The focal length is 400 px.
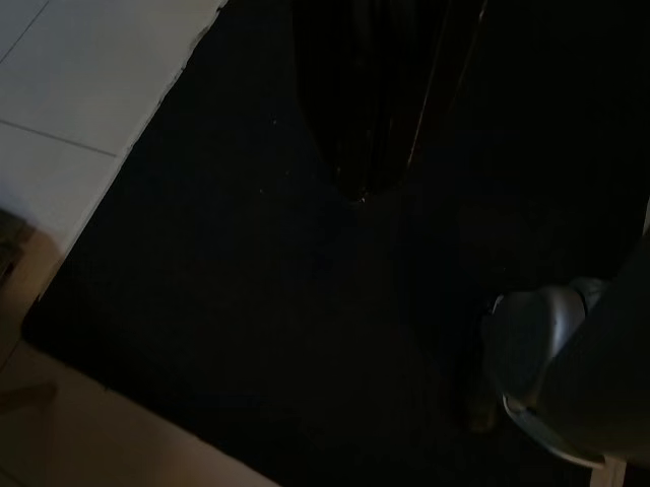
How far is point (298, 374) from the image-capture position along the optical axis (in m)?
0.576

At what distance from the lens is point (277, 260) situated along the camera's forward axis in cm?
64.0

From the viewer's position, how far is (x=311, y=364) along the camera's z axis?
577 mm

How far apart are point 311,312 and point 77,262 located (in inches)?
18.12

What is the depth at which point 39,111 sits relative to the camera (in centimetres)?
93.7

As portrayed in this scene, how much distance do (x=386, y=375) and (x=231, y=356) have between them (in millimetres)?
230

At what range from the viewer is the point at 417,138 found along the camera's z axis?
73 millimetres

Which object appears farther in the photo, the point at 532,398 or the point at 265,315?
the point at 265,315

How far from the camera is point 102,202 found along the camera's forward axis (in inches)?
30.48

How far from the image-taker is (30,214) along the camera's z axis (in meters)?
0.823

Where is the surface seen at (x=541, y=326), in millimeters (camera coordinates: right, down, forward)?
(142, 50, 263)

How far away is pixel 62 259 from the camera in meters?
0.755

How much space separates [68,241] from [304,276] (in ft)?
1.596

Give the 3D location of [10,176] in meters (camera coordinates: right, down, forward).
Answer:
(-0.700, -0.164, 0.885)

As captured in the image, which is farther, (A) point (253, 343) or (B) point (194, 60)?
(B) point (194, 60)

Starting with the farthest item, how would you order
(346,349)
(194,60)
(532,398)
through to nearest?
(194,60), (346,349), (532,398)

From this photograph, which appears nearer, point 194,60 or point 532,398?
point 532,398

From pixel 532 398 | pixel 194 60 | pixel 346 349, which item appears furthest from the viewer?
pixel 194 60

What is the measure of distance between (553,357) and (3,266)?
0.921 meters

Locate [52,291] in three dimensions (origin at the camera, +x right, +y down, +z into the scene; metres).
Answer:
(-0.498, 0.076, 0.726)

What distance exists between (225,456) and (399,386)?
0.262 m

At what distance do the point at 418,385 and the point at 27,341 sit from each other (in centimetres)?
67.3

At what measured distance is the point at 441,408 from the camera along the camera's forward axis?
0.539 metres
